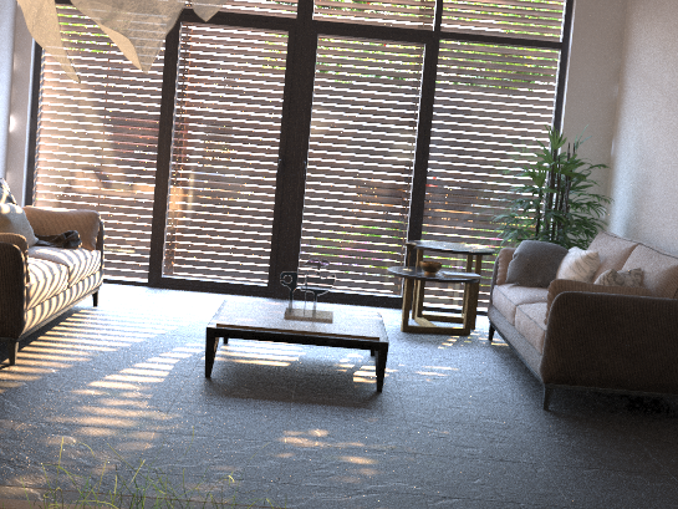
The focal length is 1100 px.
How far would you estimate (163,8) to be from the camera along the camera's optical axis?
4.19 ft

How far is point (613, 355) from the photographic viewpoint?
6.17 m

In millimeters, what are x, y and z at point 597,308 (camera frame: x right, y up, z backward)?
(1444, -298, -6146)

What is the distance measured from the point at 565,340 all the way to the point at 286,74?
421 centimetres

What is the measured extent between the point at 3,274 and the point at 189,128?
3.69m

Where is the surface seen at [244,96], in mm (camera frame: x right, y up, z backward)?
(-819, 1370, -9523)

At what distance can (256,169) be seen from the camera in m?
9.59

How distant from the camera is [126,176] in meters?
9.59

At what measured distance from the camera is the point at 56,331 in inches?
286

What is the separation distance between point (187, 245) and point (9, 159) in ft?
5.49

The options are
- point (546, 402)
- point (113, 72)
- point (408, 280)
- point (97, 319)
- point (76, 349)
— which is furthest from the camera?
point (113, 72)

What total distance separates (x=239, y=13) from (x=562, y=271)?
3.65 meters

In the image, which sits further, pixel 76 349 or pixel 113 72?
pixel 113 72

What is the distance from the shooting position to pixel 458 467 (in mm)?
4974

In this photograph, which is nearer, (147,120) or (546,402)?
(546,402)

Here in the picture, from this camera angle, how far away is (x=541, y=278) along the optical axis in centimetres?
785

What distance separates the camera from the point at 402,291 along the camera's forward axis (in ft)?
31.6

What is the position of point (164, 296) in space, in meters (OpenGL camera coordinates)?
(-1.44, -0.35, -9.14)

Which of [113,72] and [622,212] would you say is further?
[113,72]

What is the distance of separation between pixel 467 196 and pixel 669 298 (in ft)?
11.5

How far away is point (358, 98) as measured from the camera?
9536 mm

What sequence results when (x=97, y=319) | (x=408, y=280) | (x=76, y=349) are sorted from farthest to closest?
(x=408, y=280)
(x=97, y=319)
(x=76, y=349)

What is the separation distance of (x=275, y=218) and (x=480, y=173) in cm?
183
